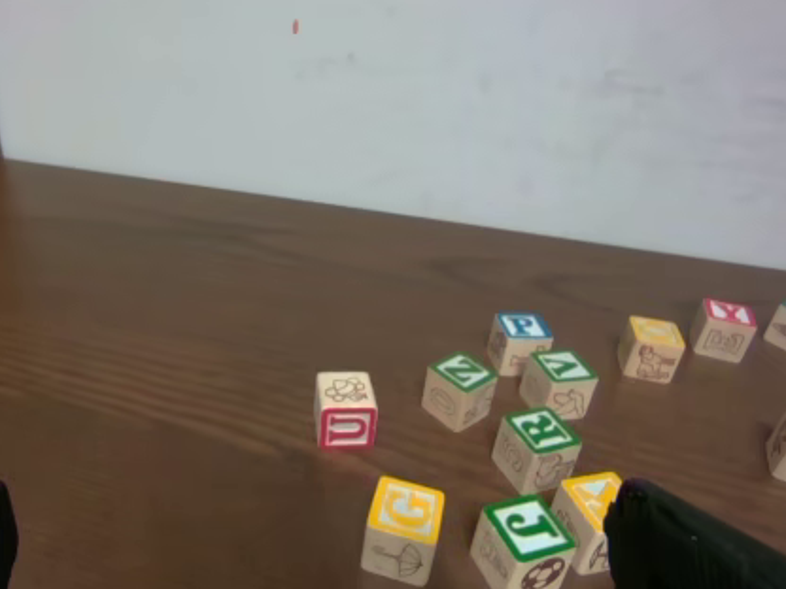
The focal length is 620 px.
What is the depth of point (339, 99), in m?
0.58
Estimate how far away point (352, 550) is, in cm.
28.2
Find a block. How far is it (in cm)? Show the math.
Position in the image: (409, 504)
Edges: (391, 577), (414, 483)
Size in pixels = sqrt((414 - 391)^2 + (577 - 483)^2) = 97 px
Physical size ≈ 4.1 cm
Depth = focal length * physical size / size in pixels = 620 * 4.1 / 97 = 26.2 cm
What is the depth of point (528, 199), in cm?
58.4
